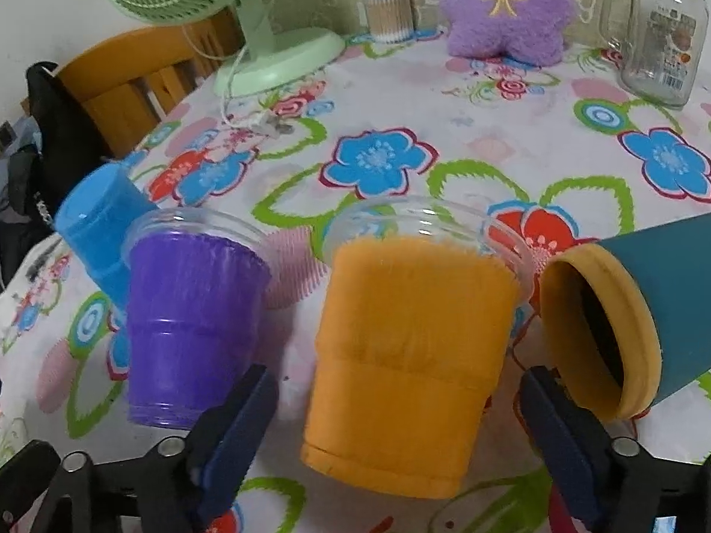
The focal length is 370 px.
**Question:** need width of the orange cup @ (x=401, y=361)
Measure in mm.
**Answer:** 56 mm

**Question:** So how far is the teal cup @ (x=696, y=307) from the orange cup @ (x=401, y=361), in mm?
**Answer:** 99 mm

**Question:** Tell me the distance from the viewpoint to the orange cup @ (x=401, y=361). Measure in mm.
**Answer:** 94 mm

